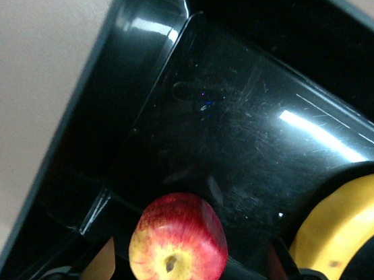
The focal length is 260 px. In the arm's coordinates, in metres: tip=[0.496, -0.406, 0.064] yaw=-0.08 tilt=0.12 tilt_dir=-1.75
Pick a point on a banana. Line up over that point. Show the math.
Banana: pixel (353, 223)
Spot straight below the gripper: (191, 250)
Gap right in the image ≈ 0.118 m
Gap up in the image ≈ 0.004 m
Image right, in the arm's axes = (cos(yaw), sin(yaw)) = (cos(-0.08), sin(-0.08)) = (0.997, -0.080)
Image up, in the arm's axes = (-sin(yaw), cos(yaw)) = (0.080, 0.997)
Move = gap right · image right + gap up · image up = 0.118 · (0.997, -0.080) + 0.004 · (0.080, 0.997) = (0.118, -0.005) m
Target = tip + move = (0.496, -0.406) + (0.118, -0.005) = (0.614, -0.411) m
Length of the move = √(0.118² + (-0.005)²) = 0.118 m
Lined up already (within 0.02 m)? 0.118 ≥ 0.02, so no
